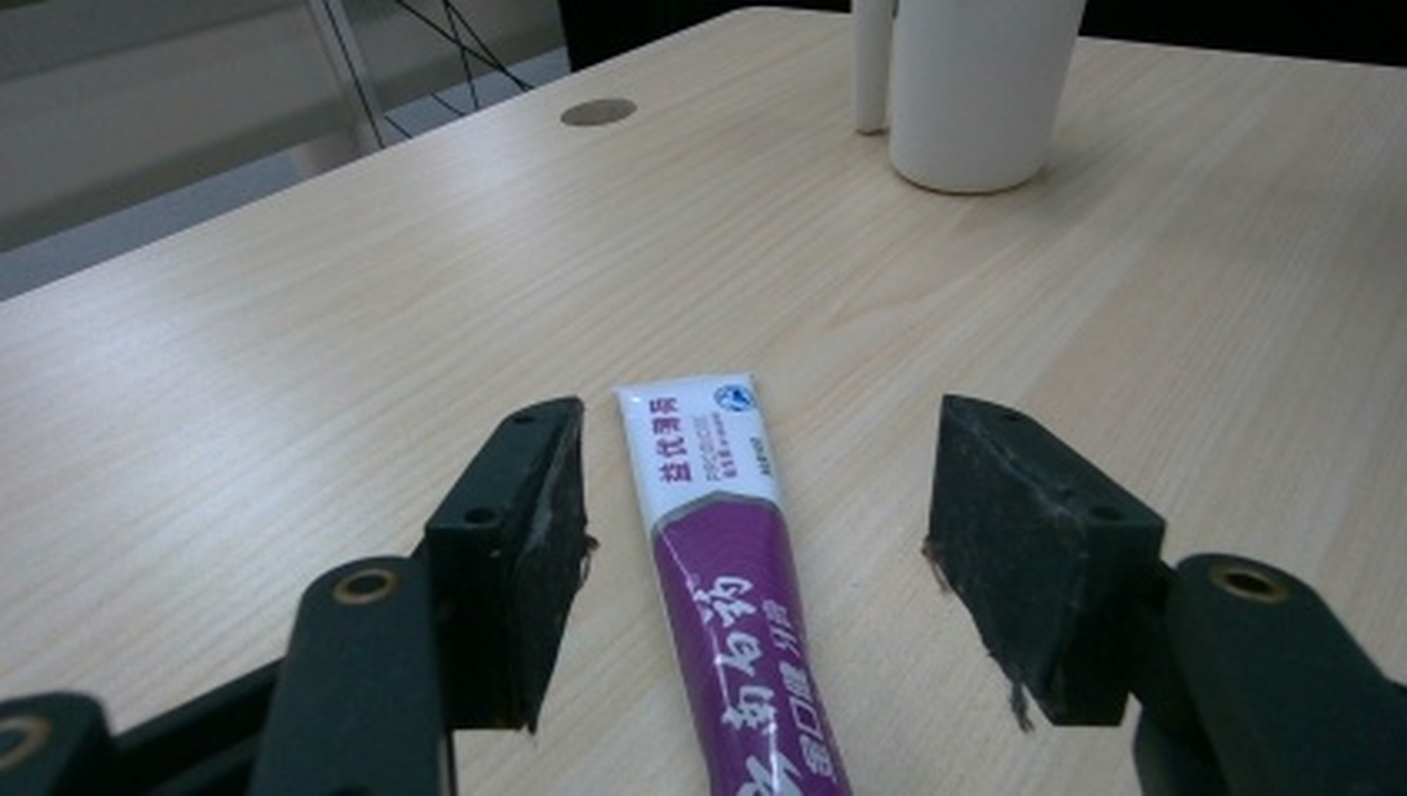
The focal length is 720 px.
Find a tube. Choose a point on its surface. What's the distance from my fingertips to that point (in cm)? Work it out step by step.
Where the fingertips would meet: pixel (764, 446), depth ≈ 11.4 cm
Tube: pixel (721, 565), depth ≈ 15.7 cm
Forward = object depth - fingertip depth = 15.7 - 11.4 = 4.3 cm
Right of the fingertips ≈ -0.6 cm
Down from the fingertips ≈ 2.9 cm
Distance = √(forward² + right² + down²) = √(4.3² + (-0.6)² + 2.9²) = 5.2 cm
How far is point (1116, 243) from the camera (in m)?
0.28
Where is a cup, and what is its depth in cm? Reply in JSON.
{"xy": [977, 81], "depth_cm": 28.6}
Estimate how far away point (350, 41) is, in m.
1.42
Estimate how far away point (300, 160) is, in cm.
183.0
